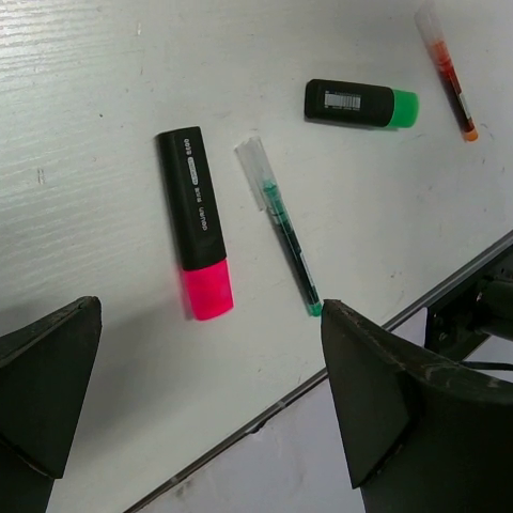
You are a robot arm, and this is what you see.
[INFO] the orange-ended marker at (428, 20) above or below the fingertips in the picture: above
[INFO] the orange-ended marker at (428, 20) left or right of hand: right
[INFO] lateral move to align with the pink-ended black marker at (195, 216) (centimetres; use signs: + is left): 1
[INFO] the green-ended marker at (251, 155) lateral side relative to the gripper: right
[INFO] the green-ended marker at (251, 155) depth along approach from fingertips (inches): 5
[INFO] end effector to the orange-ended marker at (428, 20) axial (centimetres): 27
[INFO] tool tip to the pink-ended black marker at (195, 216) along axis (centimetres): 8
